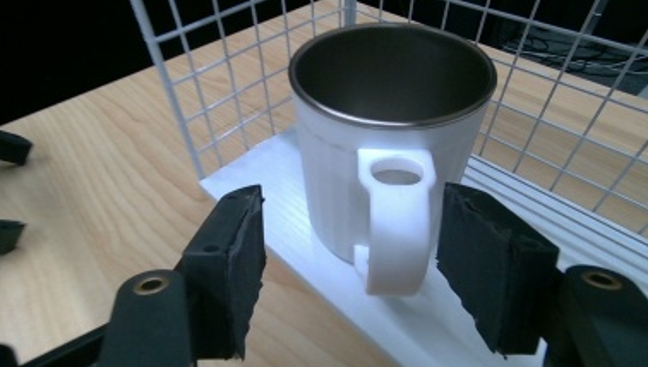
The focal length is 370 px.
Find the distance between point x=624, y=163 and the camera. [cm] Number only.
28.0

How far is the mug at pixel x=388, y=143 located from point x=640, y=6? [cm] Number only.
210.4

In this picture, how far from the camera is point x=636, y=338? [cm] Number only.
5.2

